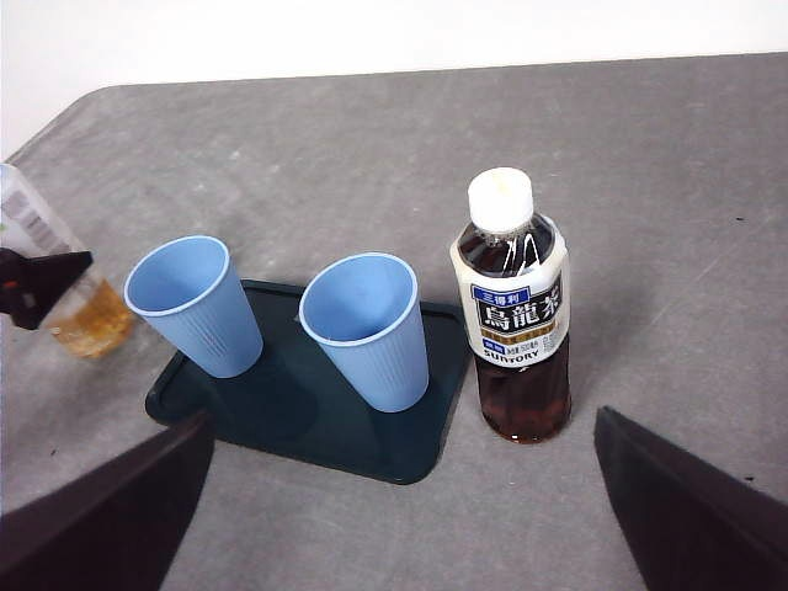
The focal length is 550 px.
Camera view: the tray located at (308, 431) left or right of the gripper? Pretty sure it's left.
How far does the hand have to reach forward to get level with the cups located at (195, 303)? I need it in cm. Close to 27.2 cm.
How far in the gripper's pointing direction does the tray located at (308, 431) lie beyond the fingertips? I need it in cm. Looks like 26.1 cm.
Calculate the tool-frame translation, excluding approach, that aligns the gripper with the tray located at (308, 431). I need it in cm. Aligning the claw with the tray located at (308, 431) in the gripper's frame takes 7.5 cm to the left and 18.6 cm down.
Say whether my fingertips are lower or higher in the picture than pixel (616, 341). The fingertips are lower in the picture.
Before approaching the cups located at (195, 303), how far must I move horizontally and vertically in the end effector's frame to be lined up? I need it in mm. Move 152 mm to the left and 81 mm down.
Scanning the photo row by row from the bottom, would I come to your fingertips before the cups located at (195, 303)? Yes.
